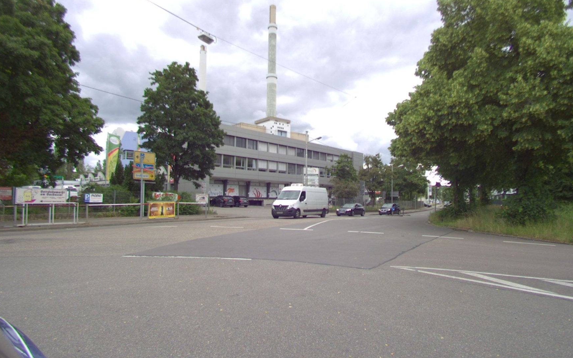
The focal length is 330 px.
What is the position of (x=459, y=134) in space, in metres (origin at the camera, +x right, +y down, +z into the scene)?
(8.25, -2.05, 15.79)

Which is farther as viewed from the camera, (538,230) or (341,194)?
(341,194)

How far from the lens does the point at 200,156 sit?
80.6 ft

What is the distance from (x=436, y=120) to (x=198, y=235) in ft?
39.6

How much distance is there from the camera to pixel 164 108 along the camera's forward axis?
2742 cm

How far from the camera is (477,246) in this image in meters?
10.2

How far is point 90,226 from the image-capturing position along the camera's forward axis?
14952mm

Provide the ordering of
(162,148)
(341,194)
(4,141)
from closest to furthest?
(4,141) < (162,148) < (341,194)

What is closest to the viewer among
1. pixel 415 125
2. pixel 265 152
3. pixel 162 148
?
pixel 415 125

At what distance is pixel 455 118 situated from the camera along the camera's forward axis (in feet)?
49.9

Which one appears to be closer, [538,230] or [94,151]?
[538,230]

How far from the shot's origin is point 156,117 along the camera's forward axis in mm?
23924

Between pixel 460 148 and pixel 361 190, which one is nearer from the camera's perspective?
pixel 460 148

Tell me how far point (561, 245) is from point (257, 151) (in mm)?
47553

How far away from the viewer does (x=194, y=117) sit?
24.4m

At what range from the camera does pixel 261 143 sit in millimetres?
57526

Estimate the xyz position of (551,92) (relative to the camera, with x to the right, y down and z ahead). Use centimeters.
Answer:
(1160, -369, 1451)

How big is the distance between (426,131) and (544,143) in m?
4.72

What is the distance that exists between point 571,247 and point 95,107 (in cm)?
2473

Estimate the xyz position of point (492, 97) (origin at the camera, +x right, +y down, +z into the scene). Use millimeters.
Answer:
(9721, -3744, 15645)

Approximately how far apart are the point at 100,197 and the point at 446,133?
1946 cm

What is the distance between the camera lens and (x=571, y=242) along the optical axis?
12.6 metres

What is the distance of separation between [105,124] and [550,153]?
23511mm
